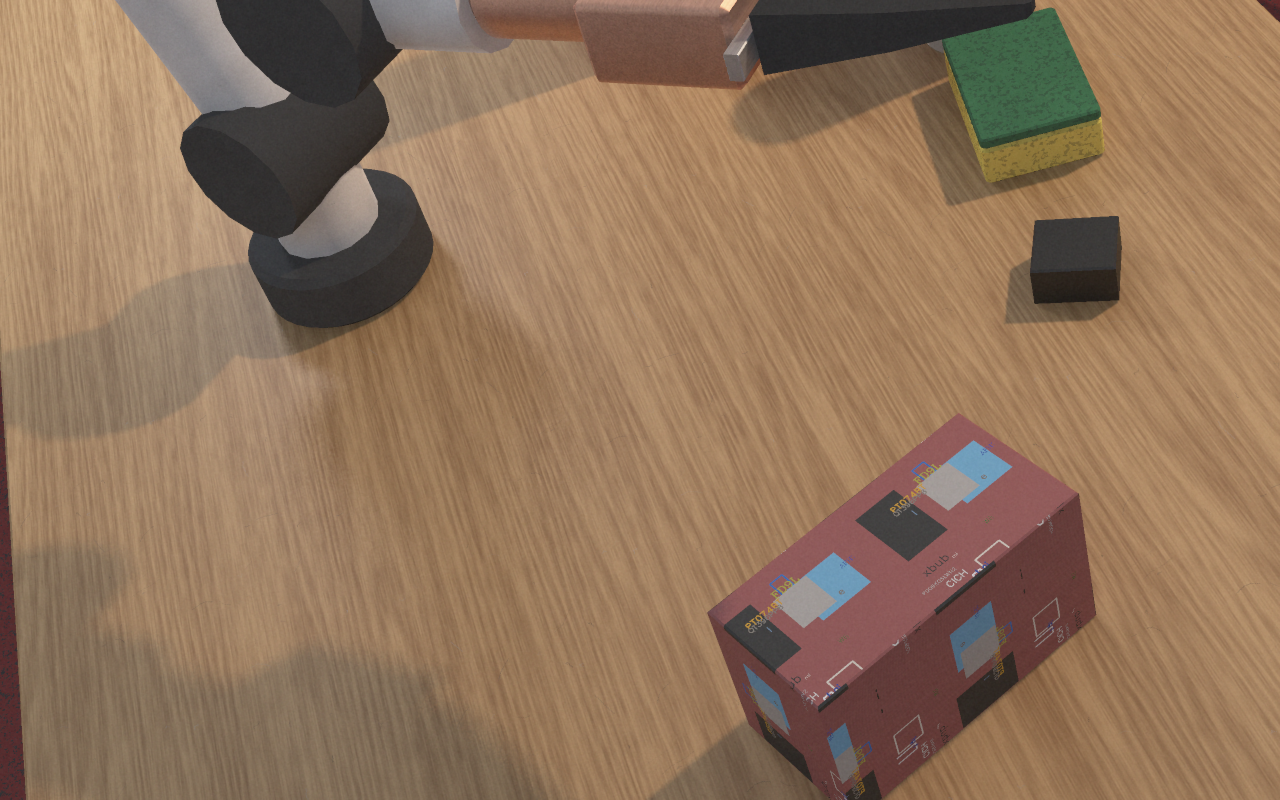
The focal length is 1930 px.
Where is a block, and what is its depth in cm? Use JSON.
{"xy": [1076, 260], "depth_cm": 86.9}
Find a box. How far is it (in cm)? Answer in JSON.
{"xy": [907, 611], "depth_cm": 69.2}
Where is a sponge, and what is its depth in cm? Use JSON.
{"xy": [1023, 96], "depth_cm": 94.6}
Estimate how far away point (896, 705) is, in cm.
70.3
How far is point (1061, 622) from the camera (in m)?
0.748
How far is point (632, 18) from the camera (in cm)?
66.6
